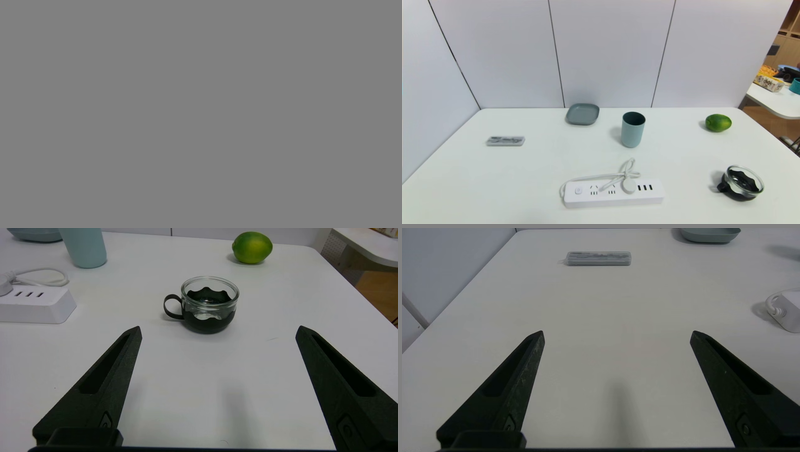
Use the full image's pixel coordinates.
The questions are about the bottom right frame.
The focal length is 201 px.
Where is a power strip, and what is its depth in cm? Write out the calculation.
Position in the image: (789, 312)
Opposite edges: (782, 290), (782, 327)
Apparent size = 327 - 290 = 37 px
Actual size ≈ 4.9 cm
Distance from the camera = focal length * actual size / apparent size = 201 * 4.9 / 37 = 26.6 cm
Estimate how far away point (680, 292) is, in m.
0.319
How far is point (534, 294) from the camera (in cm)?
32.3
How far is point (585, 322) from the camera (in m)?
0.270
